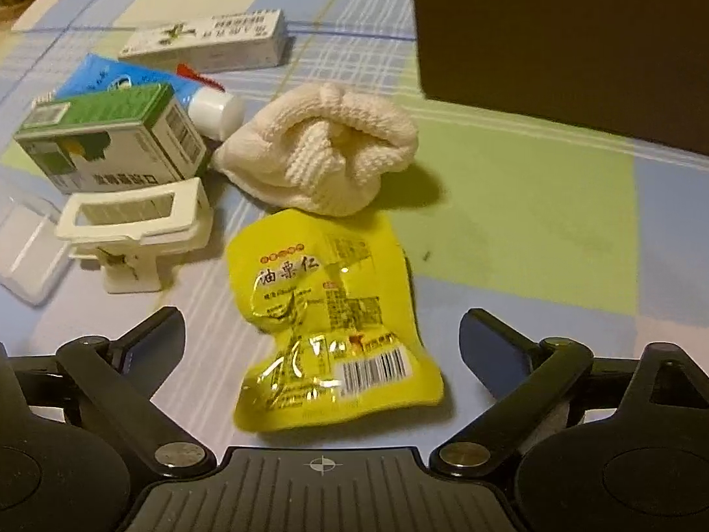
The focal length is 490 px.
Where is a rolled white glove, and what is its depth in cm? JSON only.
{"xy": [324, 151], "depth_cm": 20.6}
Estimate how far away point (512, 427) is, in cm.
6.3
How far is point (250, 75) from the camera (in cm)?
33.0
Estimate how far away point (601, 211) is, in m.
0.218
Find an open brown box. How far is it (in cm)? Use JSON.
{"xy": [615, 60], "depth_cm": 20.5}
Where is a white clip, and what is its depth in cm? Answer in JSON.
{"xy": [136, 223], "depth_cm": 23.0}
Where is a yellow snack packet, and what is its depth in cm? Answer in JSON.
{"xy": [330, 321], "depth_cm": 19.2}
